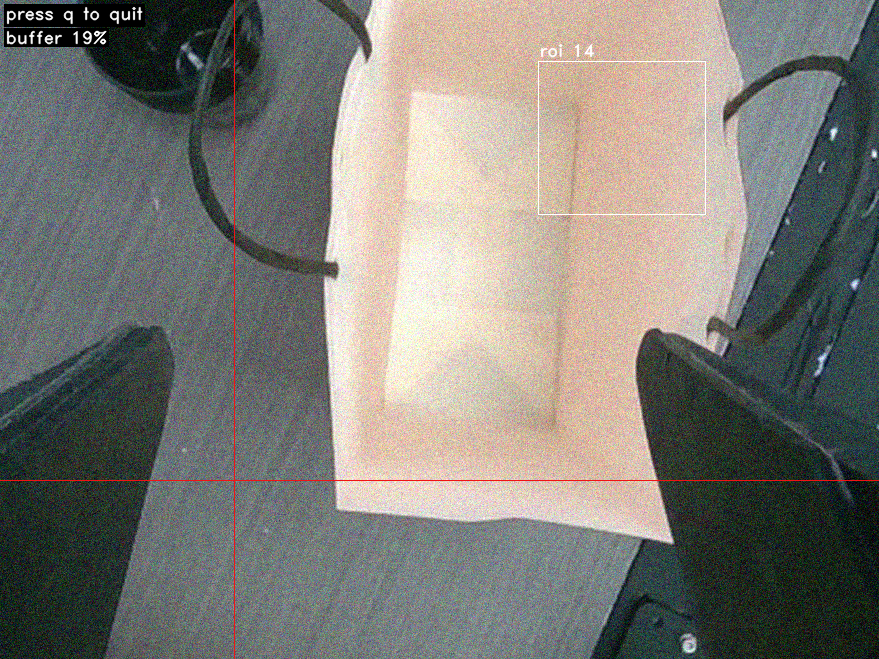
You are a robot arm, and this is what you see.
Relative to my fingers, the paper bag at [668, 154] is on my right.
